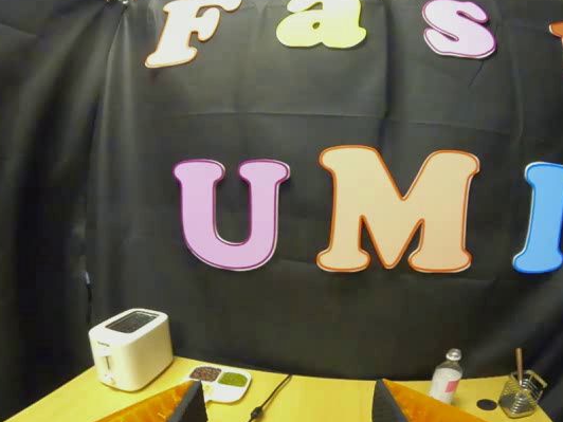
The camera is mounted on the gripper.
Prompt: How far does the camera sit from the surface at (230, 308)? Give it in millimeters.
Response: The surface at (230, 308) sits about 778 millimeters away.

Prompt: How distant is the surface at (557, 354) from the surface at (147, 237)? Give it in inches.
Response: Around 45.1 inches.

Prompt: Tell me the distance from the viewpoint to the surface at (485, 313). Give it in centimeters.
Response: Somewhere near 63.8 centimeters.

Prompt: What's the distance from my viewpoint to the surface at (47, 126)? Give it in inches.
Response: Depth: 30.3 inches.

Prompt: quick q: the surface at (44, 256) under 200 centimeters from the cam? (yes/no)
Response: Yes

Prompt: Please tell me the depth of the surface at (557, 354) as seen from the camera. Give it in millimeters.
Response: The surface at (557, 354) sits about 577 millimeters away.

